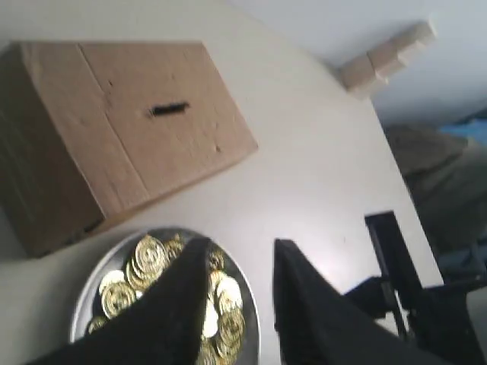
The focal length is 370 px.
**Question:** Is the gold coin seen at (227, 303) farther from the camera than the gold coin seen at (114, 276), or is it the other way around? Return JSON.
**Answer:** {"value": "gold coin seen at (227, 303)"}

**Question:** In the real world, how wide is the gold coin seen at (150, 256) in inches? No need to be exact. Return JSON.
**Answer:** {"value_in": 1}

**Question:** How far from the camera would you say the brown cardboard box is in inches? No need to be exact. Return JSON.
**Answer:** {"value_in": 10}

